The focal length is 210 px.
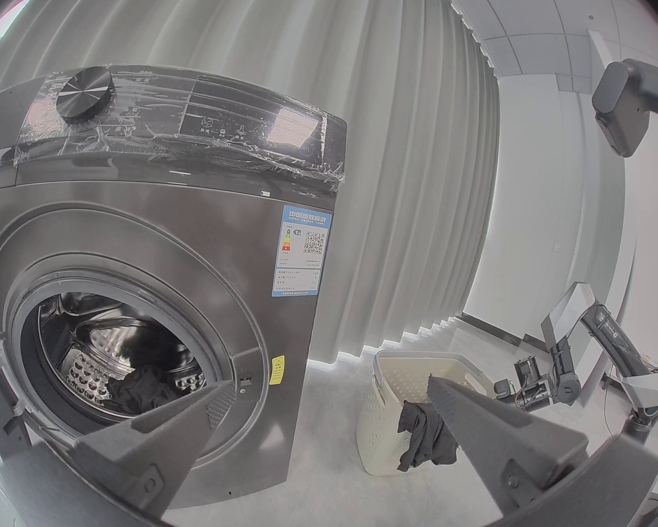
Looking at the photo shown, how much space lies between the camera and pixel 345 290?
918 mm

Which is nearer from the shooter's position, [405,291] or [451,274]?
[405,291]

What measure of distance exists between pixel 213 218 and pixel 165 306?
0.360 feet

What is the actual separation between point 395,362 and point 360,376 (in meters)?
0.426

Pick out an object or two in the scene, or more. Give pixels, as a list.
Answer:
- drum (114,363)

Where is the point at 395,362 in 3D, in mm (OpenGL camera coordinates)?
(221, -323, -624)

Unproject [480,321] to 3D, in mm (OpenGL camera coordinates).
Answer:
(1635, -605, -1891)

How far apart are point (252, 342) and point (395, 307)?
45.72 inches

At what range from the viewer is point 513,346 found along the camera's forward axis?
1514mm

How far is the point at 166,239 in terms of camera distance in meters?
0.171

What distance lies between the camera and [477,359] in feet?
4.106

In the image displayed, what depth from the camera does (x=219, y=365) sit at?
23.7cm

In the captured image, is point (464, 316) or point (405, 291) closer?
point (405, 291)

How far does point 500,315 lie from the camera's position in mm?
1731

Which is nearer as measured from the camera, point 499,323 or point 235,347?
point 235,347

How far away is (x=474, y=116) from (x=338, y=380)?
6.712ft

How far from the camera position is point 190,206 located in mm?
175

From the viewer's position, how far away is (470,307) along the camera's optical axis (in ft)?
6.597
